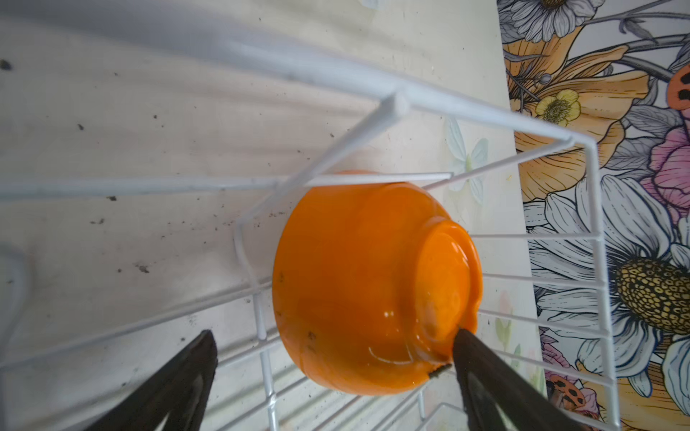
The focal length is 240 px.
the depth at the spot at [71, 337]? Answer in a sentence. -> The z-distance from the camera to the spot at [71, 337] is 95 mm.
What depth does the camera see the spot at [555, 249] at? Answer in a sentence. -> Measured from the camera, the spot at [555, 249] is 436 mm away.
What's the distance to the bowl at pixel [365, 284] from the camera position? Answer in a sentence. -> The picture puts the bowl at pixel [365, 284] at a depth of 91 mm.
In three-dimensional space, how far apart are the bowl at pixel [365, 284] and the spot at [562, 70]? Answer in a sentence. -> The spot at [562, 70] lies at a distance from the bowl at pixel [365, 284] of about 513 mm.
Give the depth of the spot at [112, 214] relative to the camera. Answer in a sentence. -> From the viewpoint of this photo, the spot at [112, 214] is 104 mm away.
